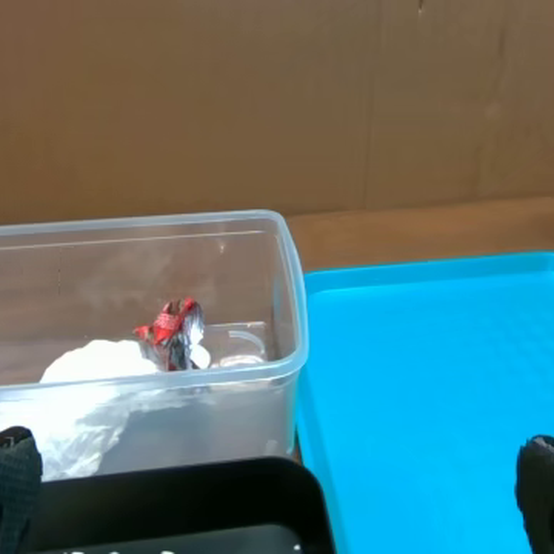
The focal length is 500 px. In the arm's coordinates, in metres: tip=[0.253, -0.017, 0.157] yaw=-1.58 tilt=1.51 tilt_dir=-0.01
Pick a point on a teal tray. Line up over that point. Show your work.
Teal tray: at (480, 353)
Going straight down, the gripper lands: below the picture
Offset right in the picture: about 0.146 m
Offset up in the picture: about 0.233 m
Picture right, in the arm's axes = (cos(yaw), sin(yaw)) = (cos(-1.58), sin(-1.58)) = (-0.009, -1.000)
Picture up, in the arm's axes = (-sin(yaw), cos(yaw)) = (1.000, -0.009)
Move = offset right * picture right + offset up * picture up = 0.146 * (-0.009, -1.000) + 0.233 * (1.000, -0.009) = (0.232, -0.148) m
New position = tip + move = (0.253, -0.017) + (0.232, -0.148) = (0.485, -0.165) m
Length of the move = sqrt(0.232^2 + (-0.148)^2) = 0.275 m
Lined up before moving (within 0.02 m)? 0.275 >= 0.02, so no
